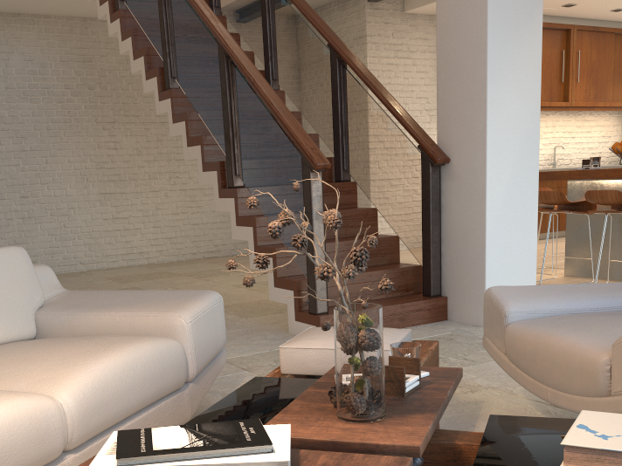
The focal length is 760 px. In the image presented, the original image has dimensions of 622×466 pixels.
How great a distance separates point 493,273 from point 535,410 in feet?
5.91

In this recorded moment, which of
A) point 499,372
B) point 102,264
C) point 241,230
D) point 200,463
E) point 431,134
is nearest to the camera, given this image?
point 200,463

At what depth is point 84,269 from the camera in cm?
926

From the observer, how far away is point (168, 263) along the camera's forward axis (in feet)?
31.5

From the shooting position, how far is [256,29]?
6.85m

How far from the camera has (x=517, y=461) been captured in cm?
161

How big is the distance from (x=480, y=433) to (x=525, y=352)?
79 cm

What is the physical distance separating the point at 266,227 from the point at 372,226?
88 centimetres

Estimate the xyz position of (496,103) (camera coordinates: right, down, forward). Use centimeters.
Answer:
(109, -75, 470)

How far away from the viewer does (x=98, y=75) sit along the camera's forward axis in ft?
30.6

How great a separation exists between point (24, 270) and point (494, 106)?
287cm

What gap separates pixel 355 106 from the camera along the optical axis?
5.69m

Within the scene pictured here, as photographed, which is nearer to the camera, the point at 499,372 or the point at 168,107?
the point at 499,372

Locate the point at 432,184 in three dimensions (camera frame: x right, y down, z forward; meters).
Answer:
(0.78, -0.30, 5.00)

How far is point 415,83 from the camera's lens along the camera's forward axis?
9.82 meters

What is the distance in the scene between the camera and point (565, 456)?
156 centimetres

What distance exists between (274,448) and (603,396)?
4.01ft

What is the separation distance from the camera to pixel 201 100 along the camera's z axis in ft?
19.0

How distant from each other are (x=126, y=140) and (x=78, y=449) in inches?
300

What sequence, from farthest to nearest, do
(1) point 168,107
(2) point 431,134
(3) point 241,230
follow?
(2) point 431,134 → (1) point 168,107 → (3) point 241,230

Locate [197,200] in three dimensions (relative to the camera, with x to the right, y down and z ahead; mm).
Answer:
(-1456, -405, 10020)

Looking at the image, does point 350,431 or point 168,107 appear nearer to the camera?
point 350,431

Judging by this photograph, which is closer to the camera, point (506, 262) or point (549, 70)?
point (506, 262)
